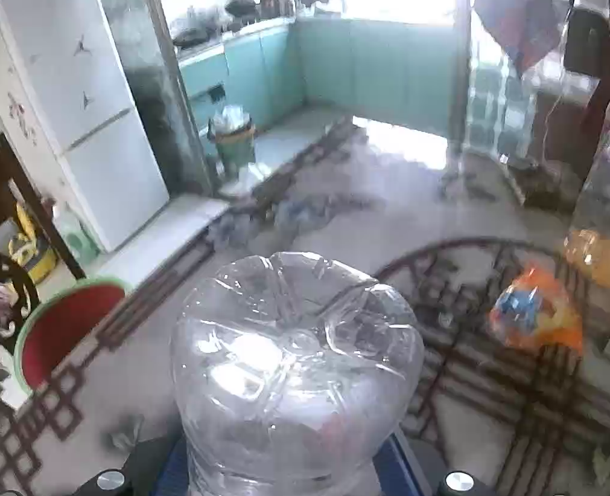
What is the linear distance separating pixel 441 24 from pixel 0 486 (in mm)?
2705

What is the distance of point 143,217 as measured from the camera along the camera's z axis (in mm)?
1874

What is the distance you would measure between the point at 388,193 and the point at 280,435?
468 millimetres

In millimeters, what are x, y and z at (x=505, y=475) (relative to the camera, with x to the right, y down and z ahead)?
(164, 169, 220)

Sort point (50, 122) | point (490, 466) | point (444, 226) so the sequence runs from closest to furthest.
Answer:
1. point (490, 466)
2. point (444, 226)
3. point (50, 122)

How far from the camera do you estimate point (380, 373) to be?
88mm

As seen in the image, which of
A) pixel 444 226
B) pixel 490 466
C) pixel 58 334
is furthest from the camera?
pixel 58 334

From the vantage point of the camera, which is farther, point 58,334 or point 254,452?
point 58,334

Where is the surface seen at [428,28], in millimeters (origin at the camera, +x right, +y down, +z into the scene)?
(799, -1464, 2024)

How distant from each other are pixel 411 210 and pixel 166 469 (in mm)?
453

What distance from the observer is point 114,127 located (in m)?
1.557

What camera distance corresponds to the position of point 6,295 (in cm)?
14.3

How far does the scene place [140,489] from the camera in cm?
6.5

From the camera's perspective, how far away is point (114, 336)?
1.205ft

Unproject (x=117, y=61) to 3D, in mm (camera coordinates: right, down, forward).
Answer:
(-847, -931, 1441)

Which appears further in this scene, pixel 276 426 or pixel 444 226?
pixel 444 226

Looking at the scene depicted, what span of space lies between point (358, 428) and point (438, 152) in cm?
60.1

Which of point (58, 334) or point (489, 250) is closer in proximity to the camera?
point (489, 250)

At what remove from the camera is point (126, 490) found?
0.201 ft

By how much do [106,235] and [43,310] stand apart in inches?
50.79

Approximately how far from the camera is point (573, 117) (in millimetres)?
782

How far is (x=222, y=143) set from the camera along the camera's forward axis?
198.7 centimetres

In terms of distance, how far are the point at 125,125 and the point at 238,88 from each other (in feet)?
2.776
